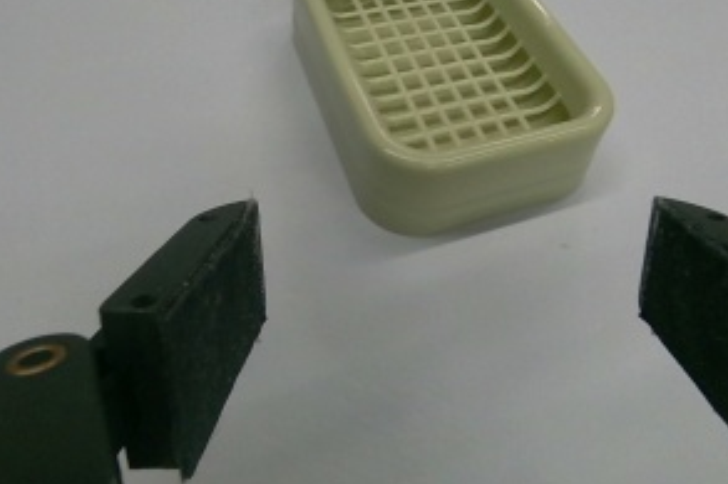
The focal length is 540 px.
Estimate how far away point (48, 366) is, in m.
0.062
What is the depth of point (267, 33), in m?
0.228
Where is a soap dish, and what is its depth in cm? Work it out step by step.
Position in the image: (465, 100)
Opposite edges: (324, 114), (556, 27)
Apparent size = sqrt((556 - 324)^2 + (114 - 27)^2) = 248 px
Real size: about 8.8 cm
Distance from the camera = focal length * real size / apparent size = 540 * 8.8 / 248 = 19.2 cm
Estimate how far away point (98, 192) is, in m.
0.174
